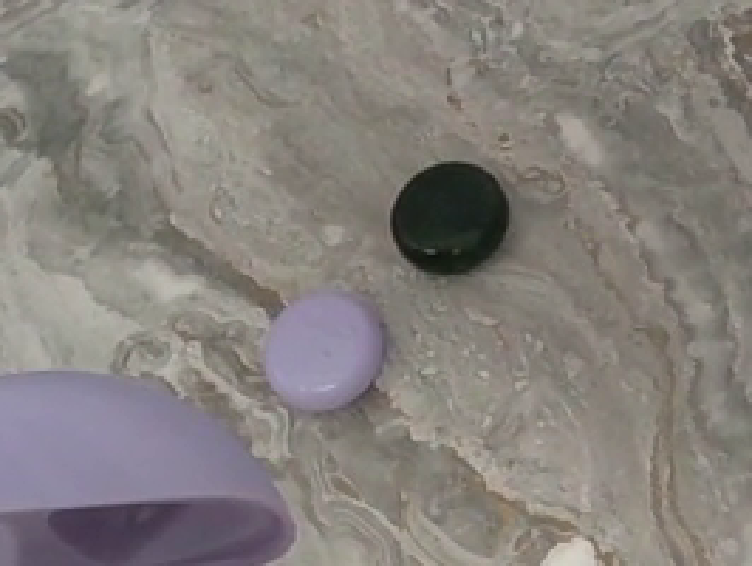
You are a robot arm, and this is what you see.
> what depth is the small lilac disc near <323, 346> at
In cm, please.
approx. 43.9 centimetres
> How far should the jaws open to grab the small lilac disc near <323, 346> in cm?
approx. 4.9 centimetres
